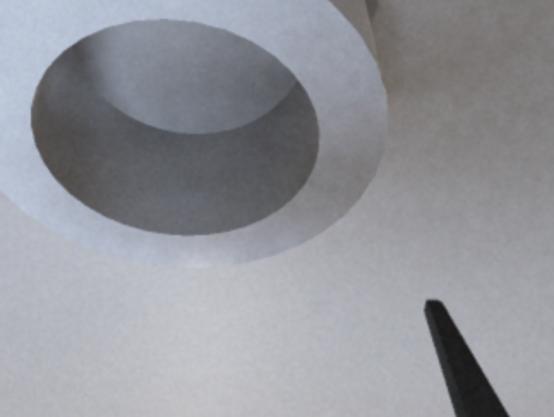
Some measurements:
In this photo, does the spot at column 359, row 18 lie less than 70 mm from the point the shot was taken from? No
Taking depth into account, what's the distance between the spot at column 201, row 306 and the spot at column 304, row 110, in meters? That's roughly 0.154 m.
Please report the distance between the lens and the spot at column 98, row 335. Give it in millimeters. The spot at column 98, row 335 sits about 329 mm away.
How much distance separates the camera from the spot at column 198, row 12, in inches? 5.1 in, roughly.
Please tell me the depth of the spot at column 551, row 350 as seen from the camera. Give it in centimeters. About 35.3 cm.
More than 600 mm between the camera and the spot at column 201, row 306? No
